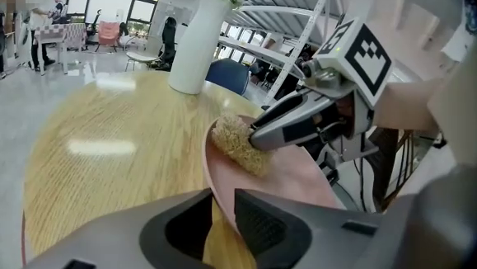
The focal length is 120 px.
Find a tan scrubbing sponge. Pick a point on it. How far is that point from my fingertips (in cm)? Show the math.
Where the fingertips would meet: at (230, 185), depth ≈ 11.0 cm
Tan scrubbing sponge: at (231, 134), depth ≈ 15.6 cm
Ahead = object depth - fingertip depth = 15.6 - 11.0 = 4.6 cm
Right of the fingertips ≈ 0.4 cm
Down from the fingertips ≈ -4.6 cm
Straight-line distance = sqrt(ahead^2 + right^2 + down^2) = sqrt(4.6^2 + 0.4^2 + (-4.6)^2) = 6.5 cm
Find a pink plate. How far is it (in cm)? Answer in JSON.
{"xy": [294, 177], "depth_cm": 20.0}
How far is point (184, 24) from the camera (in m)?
3.682
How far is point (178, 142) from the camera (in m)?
0.172
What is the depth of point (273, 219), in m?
0.061
